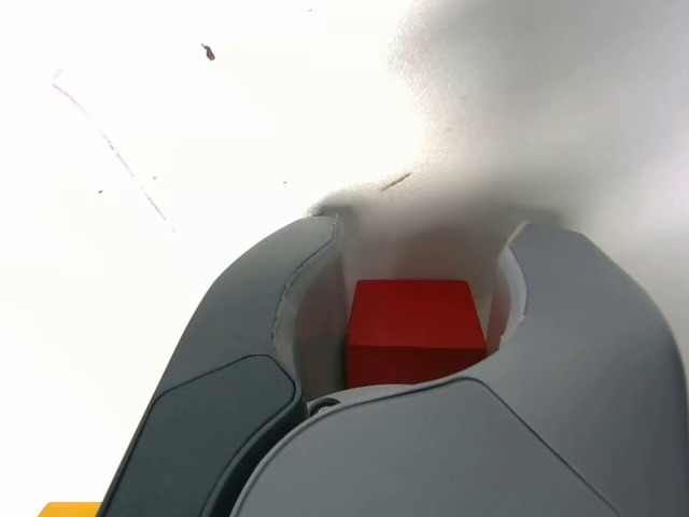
The estimated depth of the red cube at (415, 329) from the camera is 0.125 meters.
From where the picture was taken, the spot at (446, 105) is about 0.127 meters away.
The red cube at (415, 329) and the spot at (130, 203) sit about 0.111 meters from each other.
When the spot at (601, 52) and the spot at (72, 196) are compared by distance to the camera, the closer is the spot at (601, 52).
The estimated depth of the spot at (130, 203) from the camera is 0.154 meters.
From where the picture was taken, the spot at (198, 143) is about 0.141 meters away.
